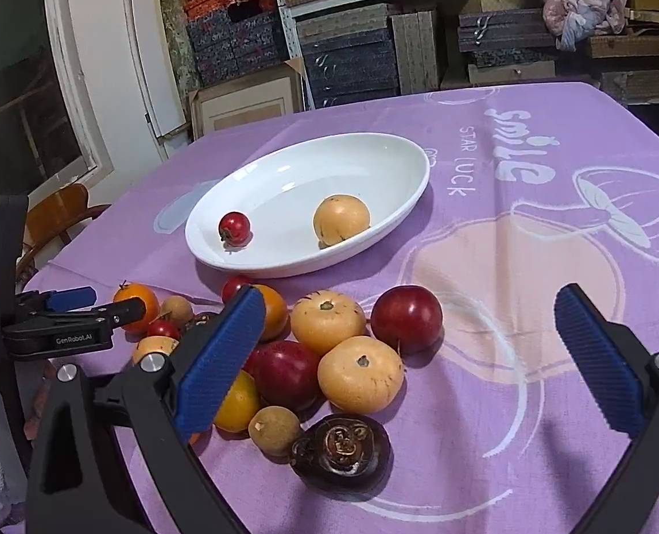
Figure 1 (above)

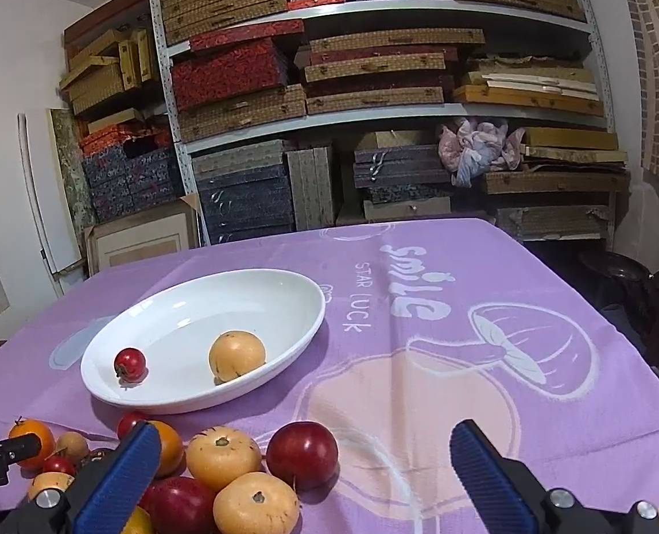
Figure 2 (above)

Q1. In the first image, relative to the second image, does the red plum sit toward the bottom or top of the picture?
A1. top

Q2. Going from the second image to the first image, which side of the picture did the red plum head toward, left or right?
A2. right

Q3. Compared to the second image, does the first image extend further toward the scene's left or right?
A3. left

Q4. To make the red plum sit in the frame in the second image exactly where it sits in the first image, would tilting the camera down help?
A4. yes

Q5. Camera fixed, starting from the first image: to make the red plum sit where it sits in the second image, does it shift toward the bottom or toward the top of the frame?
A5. toward the bottom

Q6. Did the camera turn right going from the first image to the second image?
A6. yes

